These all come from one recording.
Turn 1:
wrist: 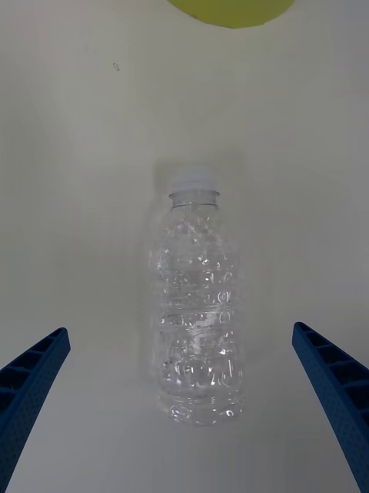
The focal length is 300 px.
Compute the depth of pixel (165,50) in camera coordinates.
I'd say 23.5 cm.
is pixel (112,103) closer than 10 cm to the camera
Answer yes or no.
no
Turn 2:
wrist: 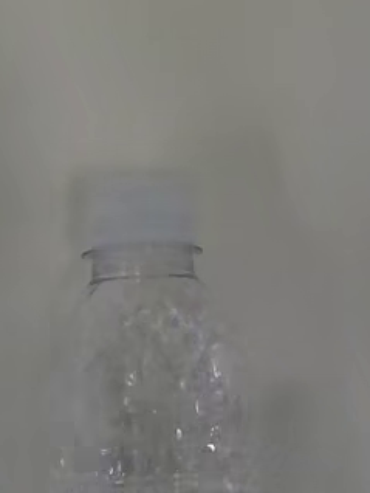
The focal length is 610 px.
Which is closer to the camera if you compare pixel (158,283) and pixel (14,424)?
Pixel (158,283) is in front.
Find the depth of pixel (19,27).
It's roughly 21.5 cm from the lens.
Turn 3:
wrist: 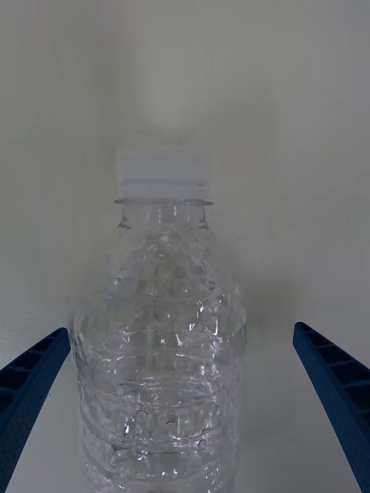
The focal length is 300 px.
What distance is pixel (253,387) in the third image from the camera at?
It's 14.9 cm away.
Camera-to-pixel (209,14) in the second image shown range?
It's 22.0 cm away.
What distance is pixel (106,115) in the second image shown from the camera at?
Looks like 21.2 cm.
